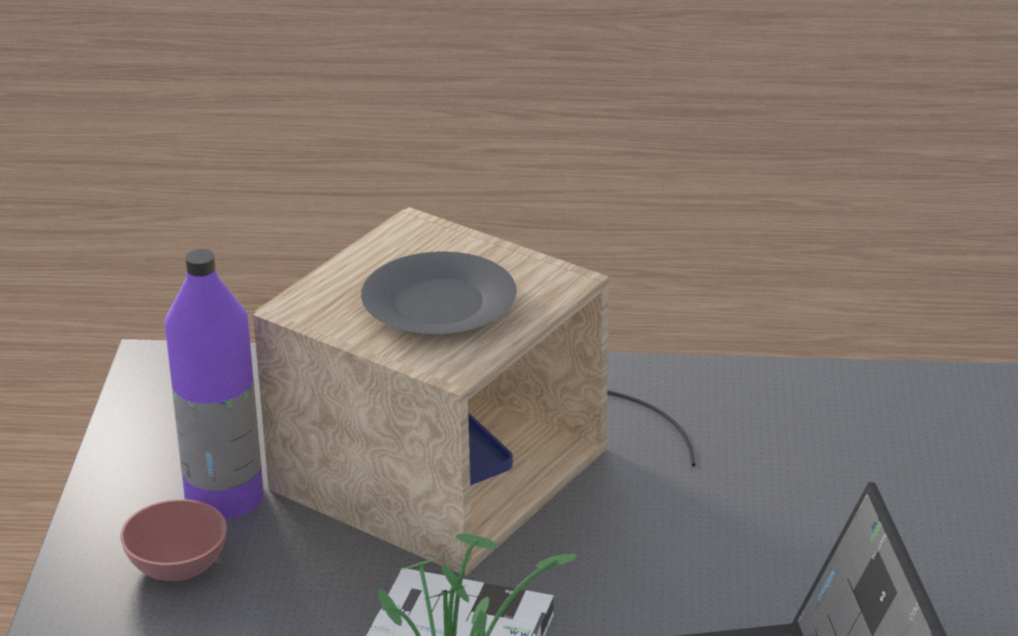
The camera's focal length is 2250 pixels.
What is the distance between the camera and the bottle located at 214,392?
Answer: 2.38 metres
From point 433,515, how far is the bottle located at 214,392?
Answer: 0.27 metres
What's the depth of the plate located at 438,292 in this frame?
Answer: 2.42 metres
